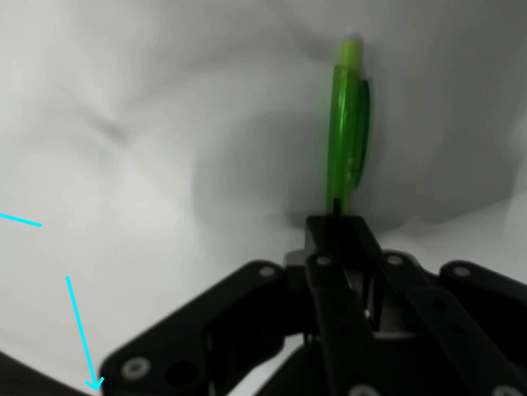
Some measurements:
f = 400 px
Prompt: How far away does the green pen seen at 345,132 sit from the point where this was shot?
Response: 15.6 centimeters

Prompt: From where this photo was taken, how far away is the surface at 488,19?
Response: 15.2 centimeters

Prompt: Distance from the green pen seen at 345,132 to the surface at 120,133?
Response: 8.8 centimeters

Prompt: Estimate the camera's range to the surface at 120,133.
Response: 15.7 centimeters

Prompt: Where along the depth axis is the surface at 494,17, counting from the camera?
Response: 15.2 centimeters

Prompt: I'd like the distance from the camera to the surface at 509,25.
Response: 15.3 centimeters

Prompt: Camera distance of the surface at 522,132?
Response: 16.9 centimeters

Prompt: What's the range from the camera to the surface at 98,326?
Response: 18.9 centimeters

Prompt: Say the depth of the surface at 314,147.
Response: 16.5 centimeters

